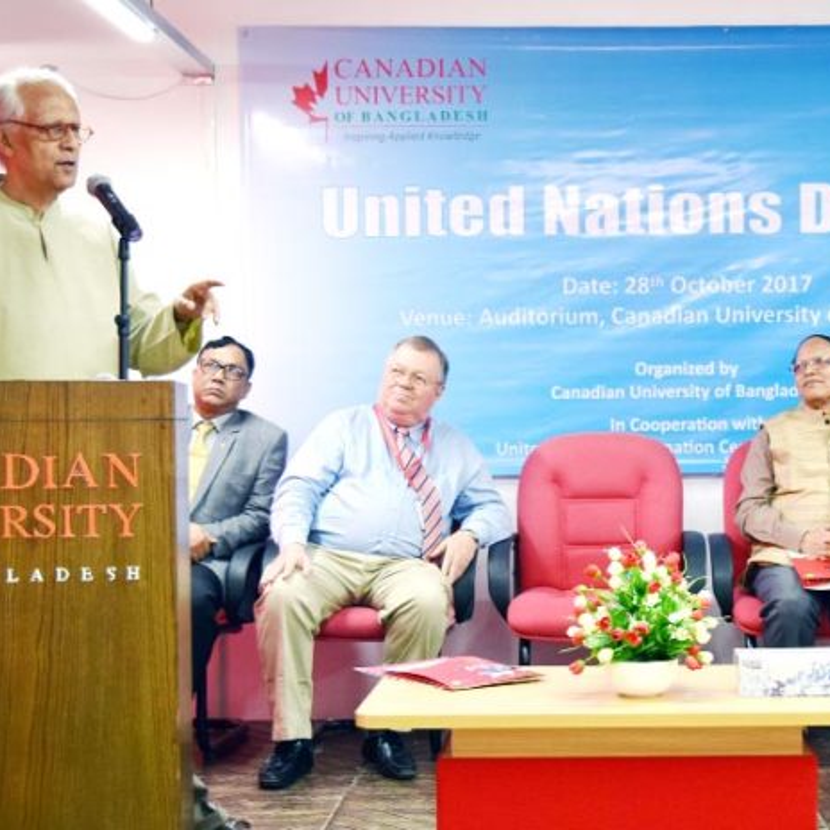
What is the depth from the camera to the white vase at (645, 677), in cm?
250.4
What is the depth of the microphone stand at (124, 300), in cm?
236.5
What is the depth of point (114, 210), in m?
2.277
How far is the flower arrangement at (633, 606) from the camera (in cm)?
256.1
